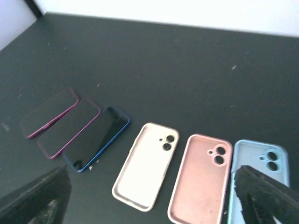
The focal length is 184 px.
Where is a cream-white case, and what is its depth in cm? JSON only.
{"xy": [146, 163], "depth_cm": 33.7}
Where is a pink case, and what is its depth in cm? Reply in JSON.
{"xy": [200, 179], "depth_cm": 30.4}
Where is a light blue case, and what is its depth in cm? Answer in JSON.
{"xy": [252, 155], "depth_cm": 30.8}
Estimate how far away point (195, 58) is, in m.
0.462
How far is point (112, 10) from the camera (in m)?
0.624
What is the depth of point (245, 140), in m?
0.320
